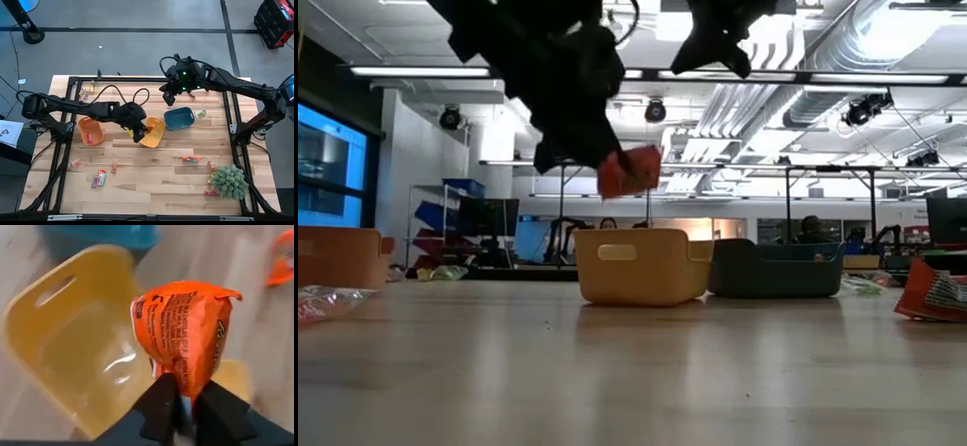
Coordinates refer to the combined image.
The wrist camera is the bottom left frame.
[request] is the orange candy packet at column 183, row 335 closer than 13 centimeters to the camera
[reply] Yep.
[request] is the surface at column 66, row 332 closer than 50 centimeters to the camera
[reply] Yep.
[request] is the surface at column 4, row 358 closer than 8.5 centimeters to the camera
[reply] Nope.
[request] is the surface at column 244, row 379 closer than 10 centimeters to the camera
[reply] Nope.
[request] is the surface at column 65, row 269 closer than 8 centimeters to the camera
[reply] Nope.
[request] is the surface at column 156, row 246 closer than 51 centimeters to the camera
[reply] Yep.
